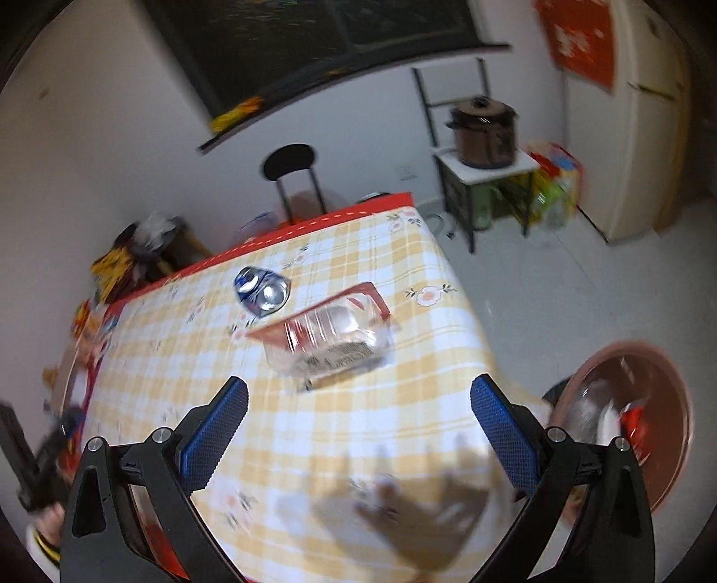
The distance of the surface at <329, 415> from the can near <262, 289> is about 243 millimeters.
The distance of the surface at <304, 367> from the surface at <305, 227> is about 346 millimeters.
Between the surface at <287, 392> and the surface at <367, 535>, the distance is 207 millimeters.
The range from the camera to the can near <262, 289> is 446 millimeters.
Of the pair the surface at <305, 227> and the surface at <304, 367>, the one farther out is the surface at <305, 227>.
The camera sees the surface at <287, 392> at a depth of 341 millimeters.
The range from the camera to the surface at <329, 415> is 304 millimeters.
